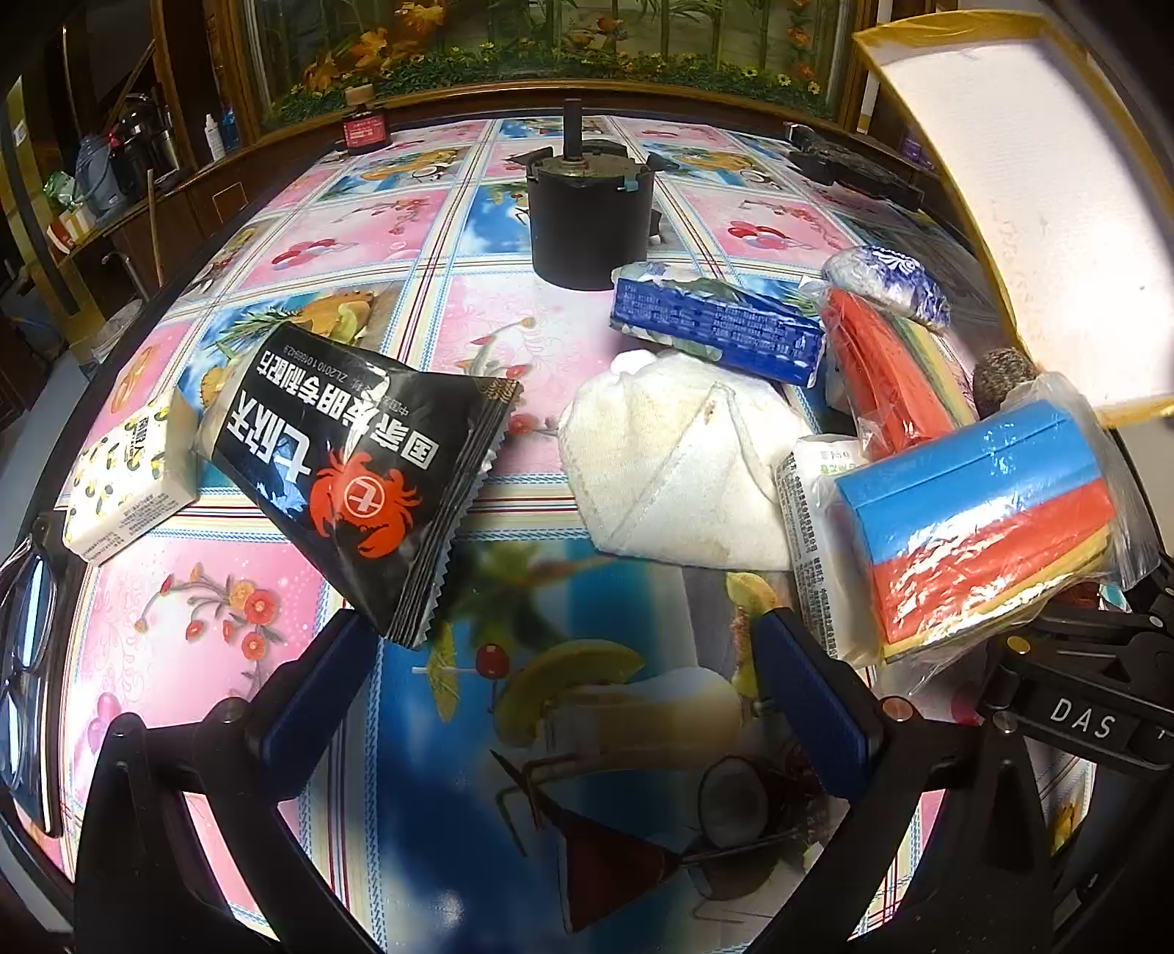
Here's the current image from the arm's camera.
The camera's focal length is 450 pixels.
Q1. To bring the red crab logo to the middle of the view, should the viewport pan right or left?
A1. left

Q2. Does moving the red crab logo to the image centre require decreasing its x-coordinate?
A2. no

